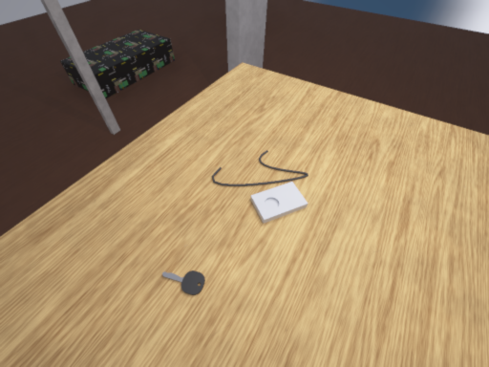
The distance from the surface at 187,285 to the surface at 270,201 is 165 mm.
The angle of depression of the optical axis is 51 degrees.
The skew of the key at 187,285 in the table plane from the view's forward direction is 75 degrees.
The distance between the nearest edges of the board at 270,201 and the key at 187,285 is 110 mm.
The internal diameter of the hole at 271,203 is 22 mm.
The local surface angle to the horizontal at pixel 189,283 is 0 degrees.
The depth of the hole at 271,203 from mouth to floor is 4 mm.
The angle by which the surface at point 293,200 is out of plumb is 90 degrees.
